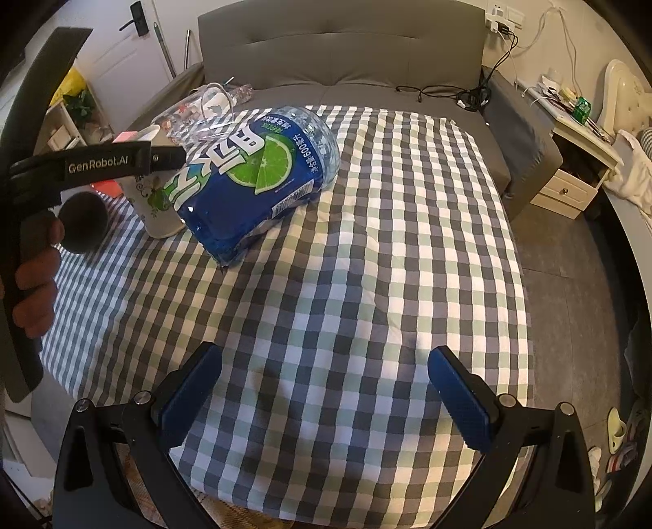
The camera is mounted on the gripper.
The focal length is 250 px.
Relative to the camera, pixel column 424, row 134 sits at a depth of twenty-three centimetres.
The distance between the lens and pixel column 233, row 468 is ten centimetres.
From the viewpoint of this photo, pixel column 200, row 110 is twenty-one centimetres away.
